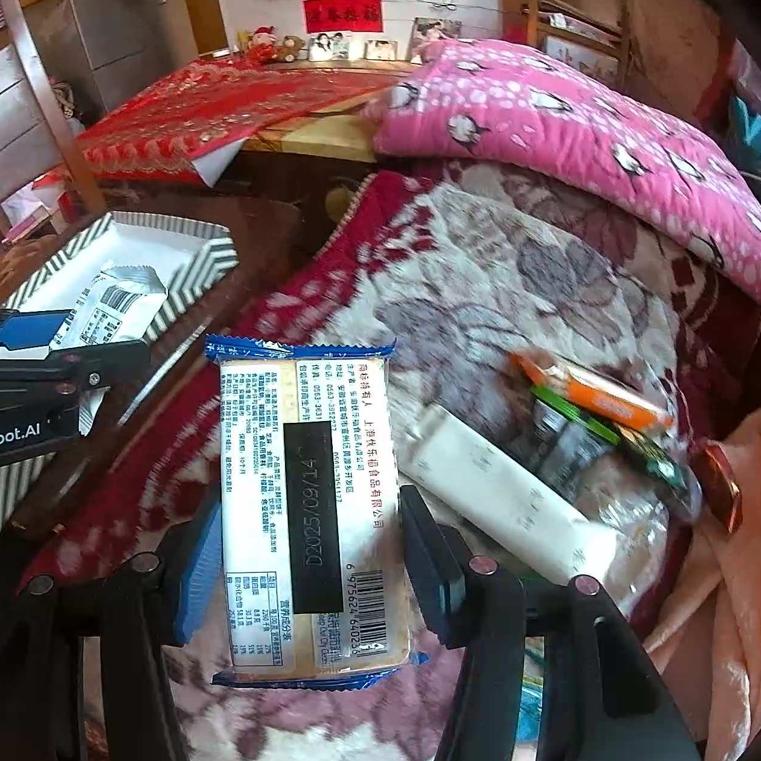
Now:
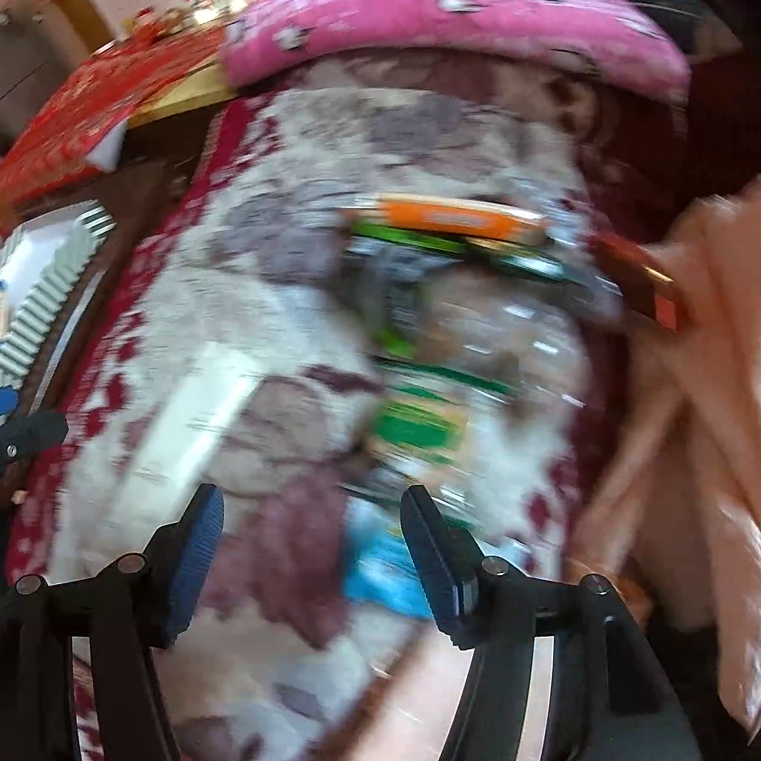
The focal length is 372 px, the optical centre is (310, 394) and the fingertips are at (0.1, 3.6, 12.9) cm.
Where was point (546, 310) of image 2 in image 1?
[657, 505]
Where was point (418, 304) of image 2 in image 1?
[580, 488]
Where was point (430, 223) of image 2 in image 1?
[597, 406]
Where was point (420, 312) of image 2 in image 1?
[580, 495]
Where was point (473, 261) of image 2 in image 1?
[619, 451]
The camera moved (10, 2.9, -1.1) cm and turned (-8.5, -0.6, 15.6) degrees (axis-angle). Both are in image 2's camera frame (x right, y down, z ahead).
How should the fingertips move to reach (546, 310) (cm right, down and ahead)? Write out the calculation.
In image 1: (657, 505)
Lens distortion: too large to triangulate
Estimated depth: about 15.1 cm
Right of the camera: about 11.5 cm
Down from the camera: about -4.1 cm
Offset = (right, down, depth) - fingertips = (11.5, -4.1, 15.1) - (0.1, 3.6, 12.9) = (11.4, -7.7, 2.2) cm
Between the fingers? no
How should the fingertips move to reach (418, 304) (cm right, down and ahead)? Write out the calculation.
In image 1: (580, 488)
Lens distortion: too large to triangulate
Estimated depth: about 16.8 cm
Right of the camera: about 5.1 cm
Down from the camera: about -4.3 cm
Offset = (right, down, depth) - fingertips = (5.1, -4.3, 16.8) - (0.1, 3.6, 12.9) = (5.0, -7.9, 3.9) cm
Between the fingers? no
